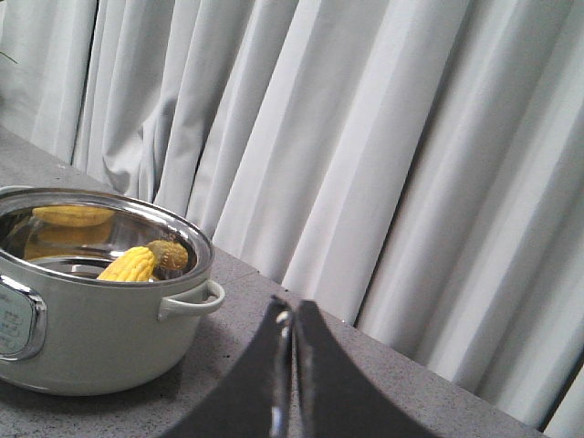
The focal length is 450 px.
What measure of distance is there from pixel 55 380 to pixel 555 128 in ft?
2.157

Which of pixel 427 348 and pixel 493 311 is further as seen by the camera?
pixel 427 348

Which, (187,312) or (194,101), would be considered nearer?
(187,312)

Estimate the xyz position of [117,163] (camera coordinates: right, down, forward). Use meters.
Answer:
(-0.400, -0.103, 1.009)

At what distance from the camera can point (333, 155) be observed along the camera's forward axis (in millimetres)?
780

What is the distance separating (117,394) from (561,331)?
580mm

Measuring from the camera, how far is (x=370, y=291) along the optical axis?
30.14 inches

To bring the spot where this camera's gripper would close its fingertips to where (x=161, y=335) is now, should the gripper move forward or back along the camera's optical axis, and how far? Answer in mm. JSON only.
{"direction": "forward", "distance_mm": 313}

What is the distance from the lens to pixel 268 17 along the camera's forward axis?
0.782 metres

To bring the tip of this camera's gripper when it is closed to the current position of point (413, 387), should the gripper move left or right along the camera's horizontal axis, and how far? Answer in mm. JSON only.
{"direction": "right", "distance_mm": 168}

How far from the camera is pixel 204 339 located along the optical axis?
0.585 m

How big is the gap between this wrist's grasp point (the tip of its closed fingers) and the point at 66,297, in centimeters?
32.1

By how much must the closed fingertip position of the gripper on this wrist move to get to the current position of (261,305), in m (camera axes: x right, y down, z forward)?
(-0.056, 0.123, 0.604)

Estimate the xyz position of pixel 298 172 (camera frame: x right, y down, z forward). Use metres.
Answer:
(0.006, -0.067, 0.792)

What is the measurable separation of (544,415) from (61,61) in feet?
3.951

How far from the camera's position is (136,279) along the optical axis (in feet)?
1.564

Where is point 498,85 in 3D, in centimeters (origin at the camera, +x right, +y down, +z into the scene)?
(28.2, -17.3, 62.6)

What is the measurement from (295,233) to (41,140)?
29.94 inches

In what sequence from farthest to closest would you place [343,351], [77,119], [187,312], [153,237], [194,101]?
[77,119] → [194,101] → [153,237] → [187,312] → [343,351]

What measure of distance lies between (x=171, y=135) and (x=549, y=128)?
0.674 metres

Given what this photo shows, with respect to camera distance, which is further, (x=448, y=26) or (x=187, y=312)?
(x=448, y=26)

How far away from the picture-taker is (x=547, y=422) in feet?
2.174

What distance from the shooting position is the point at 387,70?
0.674 meters

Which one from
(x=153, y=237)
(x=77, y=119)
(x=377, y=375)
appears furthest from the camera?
(x=77, y=119)

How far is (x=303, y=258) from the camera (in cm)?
79.7

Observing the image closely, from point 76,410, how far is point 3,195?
0.761ft

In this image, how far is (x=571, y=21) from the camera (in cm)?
60.6
